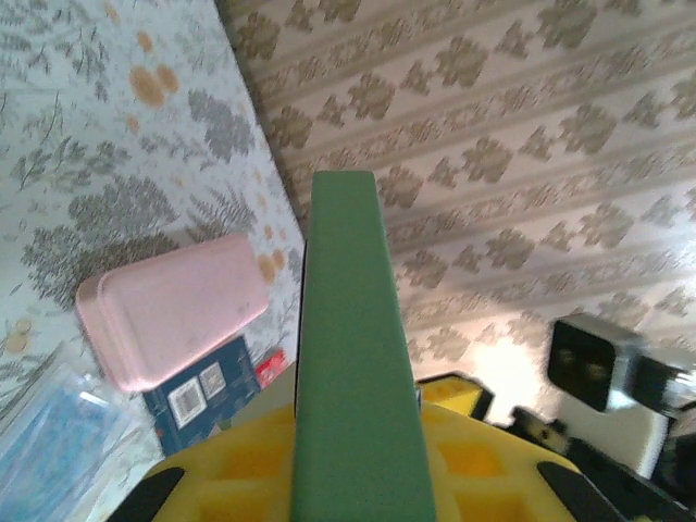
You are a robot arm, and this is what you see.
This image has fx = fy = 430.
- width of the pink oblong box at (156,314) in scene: 8.9 centimetres
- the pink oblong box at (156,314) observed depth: 31.6 centimetres
